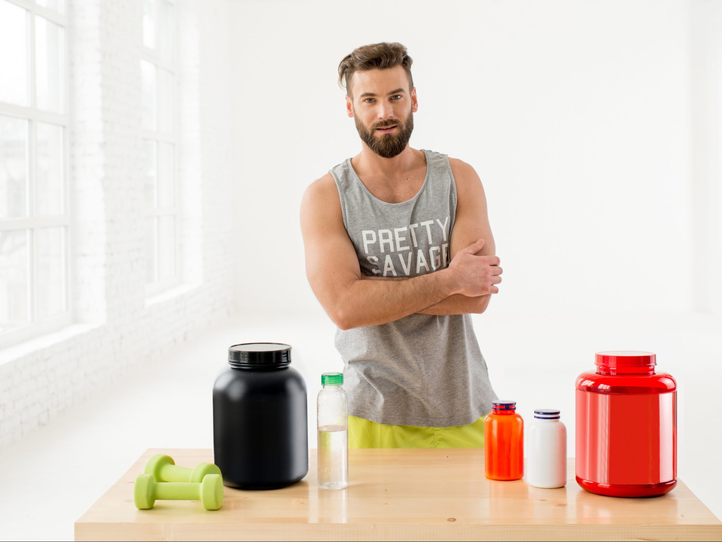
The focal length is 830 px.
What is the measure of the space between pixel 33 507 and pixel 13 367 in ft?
3.40

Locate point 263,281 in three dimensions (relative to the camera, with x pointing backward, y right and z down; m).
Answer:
(-8.37, -0.97, 0.11)

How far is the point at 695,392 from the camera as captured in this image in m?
4.59

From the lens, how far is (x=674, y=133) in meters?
7.96

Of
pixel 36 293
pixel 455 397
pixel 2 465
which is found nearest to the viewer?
pixel 455 397

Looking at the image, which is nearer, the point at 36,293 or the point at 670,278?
the point at 36,293

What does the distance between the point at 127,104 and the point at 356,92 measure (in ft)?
12.3

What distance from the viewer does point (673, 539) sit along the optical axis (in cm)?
109

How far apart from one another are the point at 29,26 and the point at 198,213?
9.44ft

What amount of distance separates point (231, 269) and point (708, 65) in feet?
16.4

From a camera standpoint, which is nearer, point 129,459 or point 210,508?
point 210,508

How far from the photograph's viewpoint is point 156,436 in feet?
12.7

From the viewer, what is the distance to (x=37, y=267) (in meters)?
4.36

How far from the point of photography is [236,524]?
114cm

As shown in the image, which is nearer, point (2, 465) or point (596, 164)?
point (2, 465)

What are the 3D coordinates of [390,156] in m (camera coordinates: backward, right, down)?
(-1.79, 0.06, -0.25)

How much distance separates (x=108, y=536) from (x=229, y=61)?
7534mm

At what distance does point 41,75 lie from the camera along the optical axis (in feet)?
14.6

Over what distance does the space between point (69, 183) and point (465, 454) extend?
3872mm

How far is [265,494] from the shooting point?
4.09 feet

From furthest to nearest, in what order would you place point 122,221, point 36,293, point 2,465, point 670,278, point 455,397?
point 670,278
point 122,221
point 36,293
point 2,465
point 455,397

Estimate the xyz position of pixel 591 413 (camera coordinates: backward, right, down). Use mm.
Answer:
(-1182, 331, 204)

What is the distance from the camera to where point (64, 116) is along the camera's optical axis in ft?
15.3
